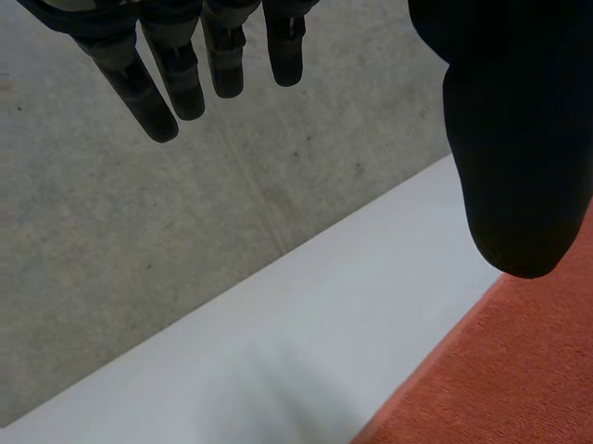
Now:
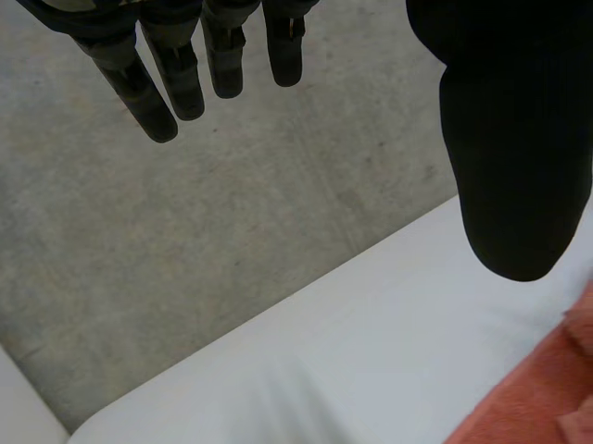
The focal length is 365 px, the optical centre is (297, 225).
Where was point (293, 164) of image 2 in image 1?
[212, 157]
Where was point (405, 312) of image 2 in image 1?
[321, 313]
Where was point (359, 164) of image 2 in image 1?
[285, 158]
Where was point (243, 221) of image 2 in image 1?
[156, 219]
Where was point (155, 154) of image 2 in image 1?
[44, 143]
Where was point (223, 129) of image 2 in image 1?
[131, 117]
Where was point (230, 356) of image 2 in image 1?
[135, 371]
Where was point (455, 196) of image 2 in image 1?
[385, 193]
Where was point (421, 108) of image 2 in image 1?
[349, 102]
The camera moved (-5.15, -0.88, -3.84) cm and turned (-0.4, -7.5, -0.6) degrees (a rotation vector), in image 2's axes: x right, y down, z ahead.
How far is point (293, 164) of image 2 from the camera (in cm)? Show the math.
Match in image 1: (212, 157)
Lens distortion: small
Without the rotation = (212, 157) rotated by (0.4, 7.5, 0.6) degrees = (262, 155)
Parallax in x = 262 − 293 = -31 px
Pixels from centre = 262 − 297 = -35 px
Depth = (focal length × move right − pixels from centre × move ahead) ÷ parallax = (365 × (-5.15) − (-35) × (-3.84)) ÷ (-31) = (-1879.75 − 134.4) ÷ (-31) = -2014.15 ÷ (-31) = 65.0 cm
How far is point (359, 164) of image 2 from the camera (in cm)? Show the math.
Match in image 1: (285, 158)
Lens distortion: small
Without the rotation = (285, 158) rotated by (0.4, 7.5, 0.6) degrees = (334, 155)
Parallax in x = 334 − 359 = -25 px
Pixels from centre = 334 − 297 = 37 px
Depth = (focal length × move right − pixels from centre × move ahead) ÷ parallax = (365 × (-5.15) − 37 × (-3.84)) ÷ (-25) = (-1879.75 − (-142.08)) ÷ (-25) = -1737.67 ÷ (-25) = 69.5 cm
